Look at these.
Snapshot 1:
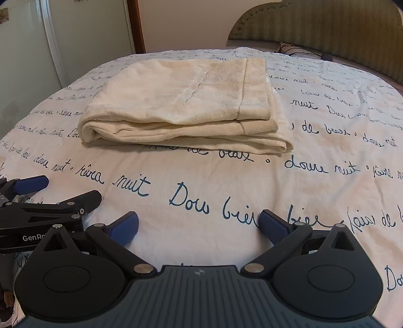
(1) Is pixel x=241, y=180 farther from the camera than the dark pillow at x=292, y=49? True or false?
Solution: false
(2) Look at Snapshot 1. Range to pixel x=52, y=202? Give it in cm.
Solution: 16.3
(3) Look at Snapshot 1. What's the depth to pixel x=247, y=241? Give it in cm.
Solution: 12.9
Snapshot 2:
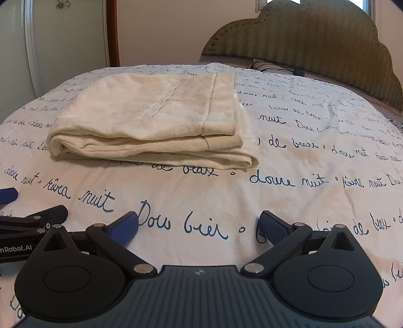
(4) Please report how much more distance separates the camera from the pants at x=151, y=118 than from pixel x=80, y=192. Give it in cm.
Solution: 4.2
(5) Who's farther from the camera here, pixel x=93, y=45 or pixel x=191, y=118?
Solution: pixel x=93, y=45
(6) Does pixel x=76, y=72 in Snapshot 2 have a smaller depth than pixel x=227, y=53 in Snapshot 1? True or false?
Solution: false
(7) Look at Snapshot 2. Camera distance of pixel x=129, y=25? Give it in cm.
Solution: 113.0
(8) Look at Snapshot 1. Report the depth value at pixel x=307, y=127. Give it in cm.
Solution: 21.0
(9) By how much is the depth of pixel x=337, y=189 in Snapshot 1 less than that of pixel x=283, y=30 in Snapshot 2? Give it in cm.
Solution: 85.2
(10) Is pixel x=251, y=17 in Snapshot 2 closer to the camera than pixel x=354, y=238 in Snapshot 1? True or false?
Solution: false
